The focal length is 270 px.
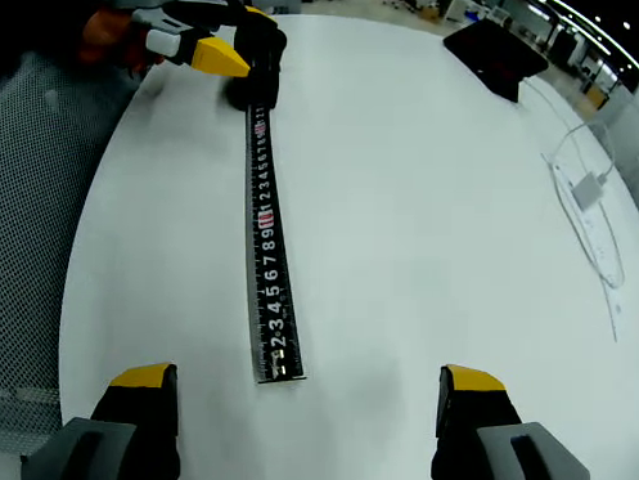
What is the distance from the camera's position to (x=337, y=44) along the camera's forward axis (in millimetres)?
321

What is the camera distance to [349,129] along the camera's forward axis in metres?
0.232

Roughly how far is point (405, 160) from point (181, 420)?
0.255 metres

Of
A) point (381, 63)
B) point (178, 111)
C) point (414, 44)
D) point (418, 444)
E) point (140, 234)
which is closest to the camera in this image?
point (418, 444)

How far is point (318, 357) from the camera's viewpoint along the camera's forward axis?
14.6 cm

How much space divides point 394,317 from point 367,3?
4139 mm

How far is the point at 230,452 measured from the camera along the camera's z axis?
0.373ft

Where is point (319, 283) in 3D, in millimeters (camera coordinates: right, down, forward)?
(0, 27, 166)

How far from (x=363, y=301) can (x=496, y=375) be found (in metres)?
0.118

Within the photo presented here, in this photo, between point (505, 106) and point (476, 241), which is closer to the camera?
point (476, 241)

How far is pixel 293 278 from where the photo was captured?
0.545 feet

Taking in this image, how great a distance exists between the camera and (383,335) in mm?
156

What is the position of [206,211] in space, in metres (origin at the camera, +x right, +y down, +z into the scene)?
(-0.080, -0.020, 0.180)

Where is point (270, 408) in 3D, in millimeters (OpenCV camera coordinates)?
(-26, 94, 130)

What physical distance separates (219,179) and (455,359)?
0.212m

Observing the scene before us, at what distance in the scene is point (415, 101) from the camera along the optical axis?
27.0 centimetres

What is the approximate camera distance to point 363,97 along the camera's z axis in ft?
0.852

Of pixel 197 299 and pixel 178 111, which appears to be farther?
pixel 178 111

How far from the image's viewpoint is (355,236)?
0.184 metres

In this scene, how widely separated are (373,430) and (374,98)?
0.295m

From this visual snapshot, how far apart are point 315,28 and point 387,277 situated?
0.414 metres

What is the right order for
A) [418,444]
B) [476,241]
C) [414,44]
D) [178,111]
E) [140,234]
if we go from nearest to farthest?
[418,444] < [140,234] < [476,241] < [178,111] < [414,44]

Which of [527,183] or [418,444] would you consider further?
[527,183]
